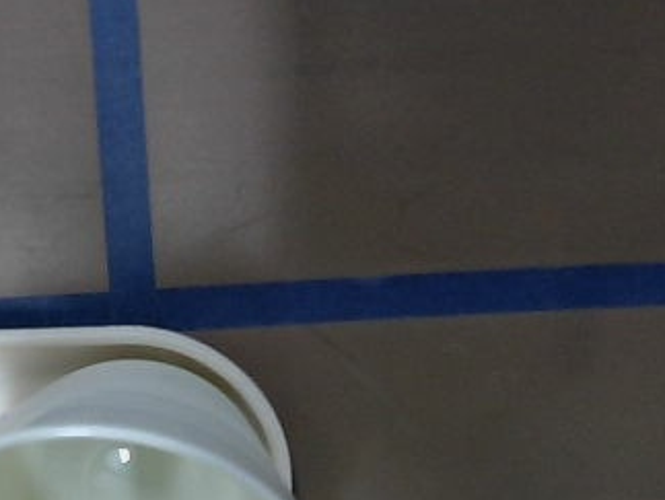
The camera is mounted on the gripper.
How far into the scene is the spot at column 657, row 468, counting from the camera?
0.226 m

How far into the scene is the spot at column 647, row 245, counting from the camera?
0.219 m

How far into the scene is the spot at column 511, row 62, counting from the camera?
0.211 m

